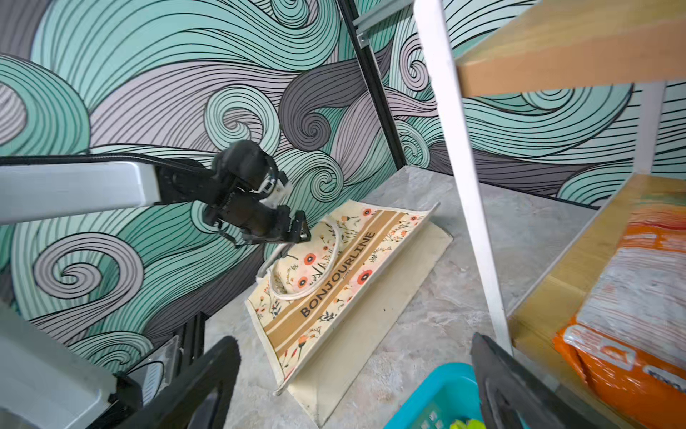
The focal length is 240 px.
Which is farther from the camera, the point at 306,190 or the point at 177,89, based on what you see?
the point at 306,190

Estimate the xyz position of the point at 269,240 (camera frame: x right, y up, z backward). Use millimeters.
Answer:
(-160, -53, -465)

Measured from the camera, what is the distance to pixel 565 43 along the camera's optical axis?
6.4cm

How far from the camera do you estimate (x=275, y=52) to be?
22.84 inches

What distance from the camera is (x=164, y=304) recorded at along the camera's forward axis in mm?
614

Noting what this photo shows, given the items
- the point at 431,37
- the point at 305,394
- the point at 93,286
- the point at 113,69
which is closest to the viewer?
the point at 431,37

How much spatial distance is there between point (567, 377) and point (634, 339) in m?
0.040

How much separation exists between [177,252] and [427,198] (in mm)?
637

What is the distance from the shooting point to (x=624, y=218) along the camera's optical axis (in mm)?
196

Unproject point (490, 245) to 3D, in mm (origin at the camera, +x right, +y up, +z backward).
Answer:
(73, -17, -128)

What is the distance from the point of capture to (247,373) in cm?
44.5

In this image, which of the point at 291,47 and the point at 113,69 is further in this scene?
the point at 291,47

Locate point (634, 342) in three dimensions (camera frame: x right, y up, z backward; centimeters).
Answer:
(15.1, -6.6, -12.9)

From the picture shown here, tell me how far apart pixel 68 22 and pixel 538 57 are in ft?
2.302

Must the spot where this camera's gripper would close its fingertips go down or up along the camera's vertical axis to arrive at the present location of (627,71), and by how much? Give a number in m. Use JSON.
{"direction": "up", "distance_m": 0.081}

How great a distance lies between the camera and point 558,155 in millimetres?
429

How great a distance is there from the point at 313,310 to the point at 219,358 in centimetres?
35.0

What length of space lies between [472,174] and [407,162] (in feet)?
2.396

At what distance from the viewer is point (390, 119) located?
29.60 inches

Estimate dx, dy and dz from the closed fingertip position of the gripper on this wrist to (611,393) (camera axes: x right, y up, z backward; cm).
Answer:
(13.9, -4.1, -3.4)

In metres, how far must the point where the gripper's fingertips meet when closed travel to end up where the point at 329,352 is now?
0.341

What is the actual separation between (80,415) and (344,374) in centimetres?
32.5

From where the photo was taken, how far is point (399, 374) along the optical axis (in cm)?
33.6

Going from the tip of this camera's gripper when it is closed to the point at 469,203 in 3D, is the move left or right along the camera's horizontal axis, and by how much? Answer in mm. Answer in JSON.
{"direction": "right", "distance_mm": 60}

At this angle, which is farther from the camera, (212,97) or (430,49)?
(212,97)

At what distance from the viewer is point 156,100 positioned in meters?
0.503

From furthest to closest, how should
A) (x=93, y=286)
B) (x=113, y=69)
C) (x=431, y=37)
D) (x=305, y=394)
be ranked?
(x=93, y=286), (x=113, y=69), (x=305, y=394), (x=431, y=37)
